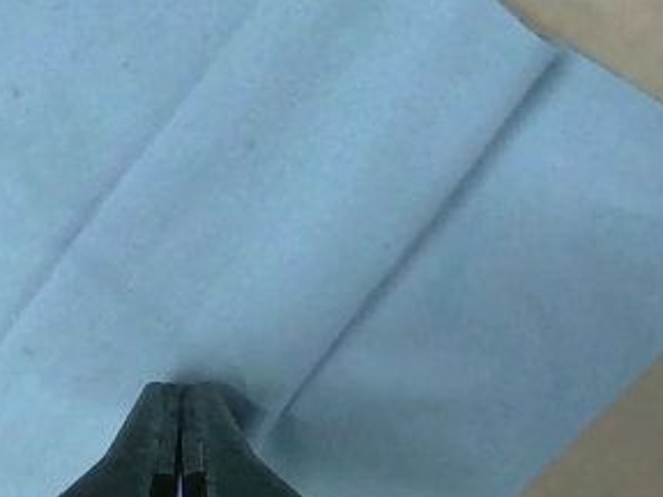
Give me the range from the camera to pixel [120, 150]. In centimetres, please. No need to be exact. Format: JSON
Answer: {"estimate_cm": 13}
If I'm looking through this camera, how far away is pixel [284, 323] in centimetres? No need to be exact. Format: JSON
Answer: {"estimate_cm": 14}
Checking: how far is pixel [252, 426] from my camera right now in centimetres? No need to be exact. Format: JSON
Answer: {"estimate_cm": 15}
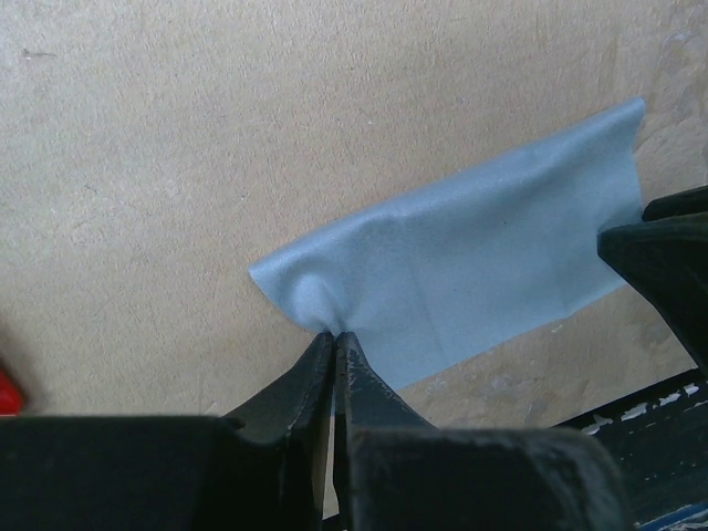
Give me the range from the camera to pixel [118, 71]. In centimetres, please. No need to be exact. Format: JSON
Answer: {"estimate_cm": 12}
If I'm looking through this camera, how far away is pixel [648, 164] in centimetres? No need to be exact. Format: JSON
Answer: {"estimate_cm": 15}
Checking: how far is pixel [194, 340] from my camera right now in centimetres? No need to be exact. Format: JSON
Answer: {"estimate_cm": 14}
